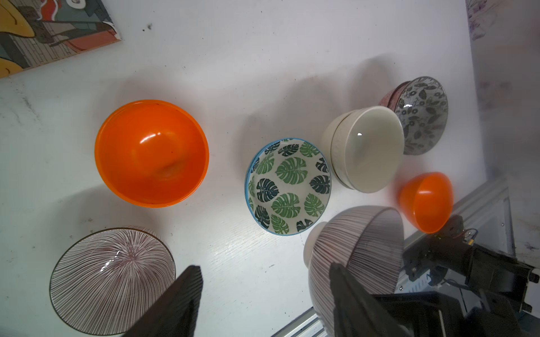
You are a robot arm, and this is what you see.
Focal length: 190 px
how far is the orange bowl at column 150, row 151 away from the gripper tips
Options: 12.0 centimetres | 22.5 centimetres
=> 22.5 centimetres
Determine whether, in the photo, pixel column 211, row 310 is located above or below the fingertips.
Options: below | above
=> below
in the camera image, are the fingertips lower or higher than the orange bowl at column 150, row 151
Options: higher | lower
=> lower
